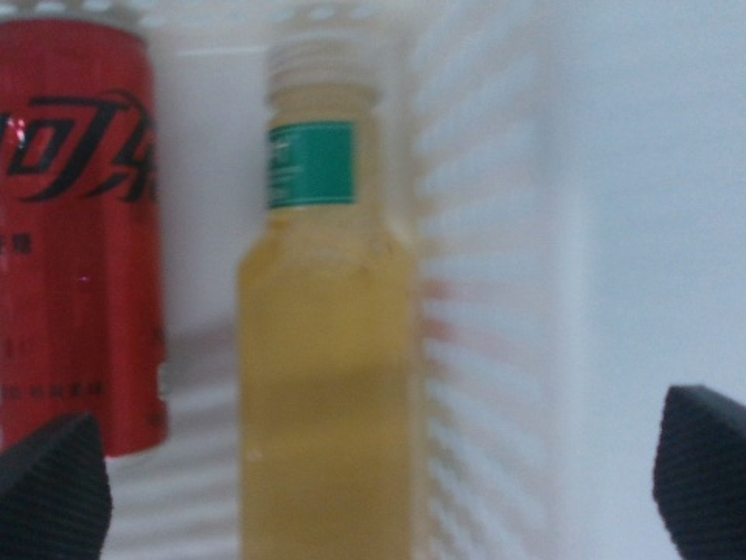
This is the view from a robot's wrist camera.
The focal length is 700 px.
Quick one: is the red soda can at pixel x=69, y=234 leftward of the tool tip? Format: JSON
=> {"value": true}
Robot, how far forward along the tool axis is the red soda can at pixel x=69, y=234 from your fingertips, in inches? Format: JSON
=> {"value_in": 4.4}
